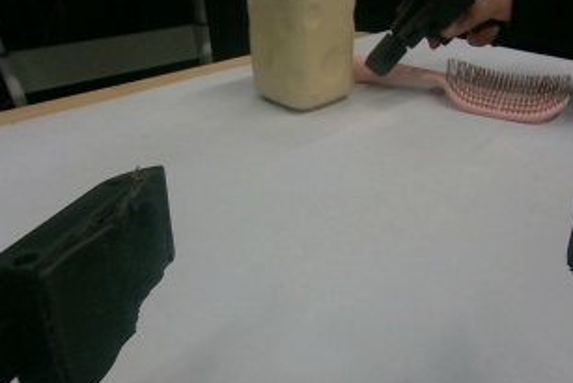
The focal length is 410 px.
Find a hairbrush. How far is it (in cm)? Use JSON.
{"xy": [512, 98], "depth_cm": 41.2}
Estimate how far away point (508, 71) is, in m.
0.52
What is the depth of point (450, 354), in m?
0.17
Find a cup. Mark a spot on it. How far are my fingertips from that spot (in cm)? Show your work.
Where the fingertips would meet: at (366, 195), depth ≈ 11.4 cm
Cup: at (301, 8), depth ≈ 33.9 cm
Ahead = object depth − fingertip depth = 33.9 − 11.4 = 22.5 cm
Right of the fingertips ≈ -3.5 cm
Down from the fingertips ≈ -14.2 cm
Distance = √(ahead² + right² + down²) = √(22.5² + (-3.5)² + (-14.2)²) = 26.8 cm
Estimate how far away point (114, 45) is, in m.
1.62
